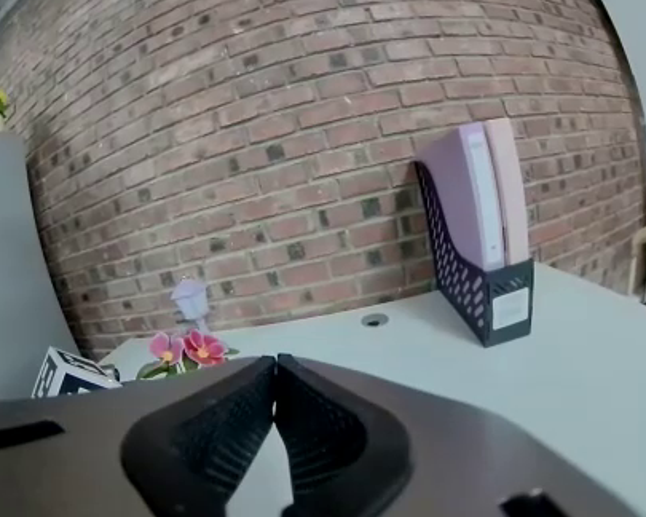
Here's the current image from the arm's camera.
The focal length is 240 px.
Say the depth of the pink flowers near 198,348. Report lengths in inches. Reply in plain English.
Somewhere near 10.2 in.
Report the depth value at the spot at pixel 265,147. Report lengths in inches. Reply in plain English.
19.8 in.
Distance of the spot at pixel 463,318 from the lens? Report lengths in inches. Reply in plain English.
17.5 in.
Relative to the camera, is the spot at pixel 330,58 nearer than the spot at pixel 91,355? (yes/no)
Yes.
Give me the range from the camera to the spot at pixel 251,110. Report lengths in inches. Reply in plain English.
That's 18.9 in.
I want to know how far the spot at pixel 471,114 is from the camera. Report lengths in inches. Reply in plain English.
20.0 in or so.
